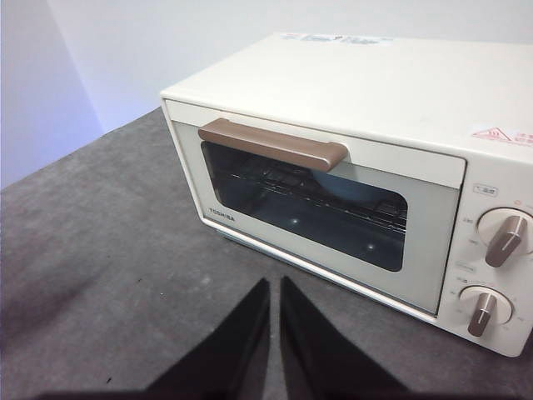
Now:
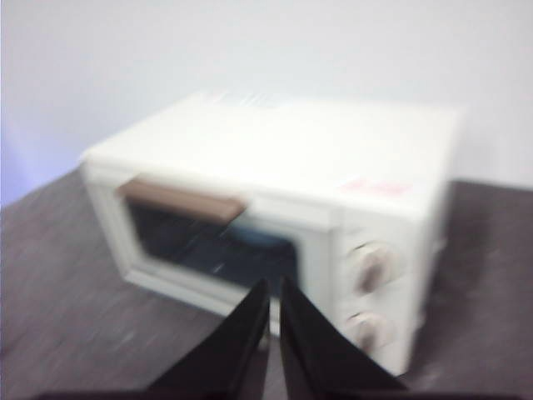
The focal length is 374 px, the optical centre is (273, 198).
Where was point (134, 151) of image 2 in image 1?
[218, 86]
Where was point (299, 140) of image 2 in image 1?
[411, 76]
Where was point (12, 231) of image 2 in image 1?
[91, 168]
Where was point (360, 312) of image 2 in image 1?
[477, 284]
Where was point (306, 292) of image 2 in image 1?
[406, 254]
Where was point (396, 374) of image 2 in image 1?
[505, 354]
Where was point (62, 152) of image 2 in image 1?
[133, 93]
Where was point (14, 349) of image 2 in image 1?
[96, 283]
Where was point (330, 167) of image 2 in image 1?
[458, 108]
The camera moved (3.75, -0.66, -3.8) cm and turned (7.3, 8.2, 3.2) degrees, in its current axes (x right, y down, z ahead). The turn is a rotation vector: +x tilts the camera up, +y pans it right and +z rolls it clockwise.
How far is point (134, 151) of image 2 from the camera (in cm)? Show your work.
In image 1: (218, 86)
Lens distortion: small
Without the rotation = (218, 86) rotated by (-7.3, -8.2, -3.2) degrees = (159, 138)
Disparity in x = 159 − 134 = 25 px
Pixels from centre = 159 − 273 = -114 px
Depth = (focal length × move right − pixels from centre × move ahead) / disparity = (374 × 3.75 − (-114) × (-3.8)) / 25 = (1402.5 − 433.2) / 25 = 969.3 / 25 = 38.8 cm
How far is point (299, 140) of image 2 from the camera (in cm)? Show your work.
In image 1: (411, 76)
Lens distortion: small
Without the rotation = (411, 76) rotated by (-7.3, -8.2, -3.2) degrees = (344, 125)
Disparity in x = 344 − 299 = 45 px
Pixels from centre = 344 − 273 = 71 px
Depth = (focal length × move right − pixels from centre × move ahead) / disparity = (374 × 3.75 − 71 × (-3.8)) / 45 = (1402.5 − (-269.8)) / 45 = 1672.3 / 45 = 37.2 cm
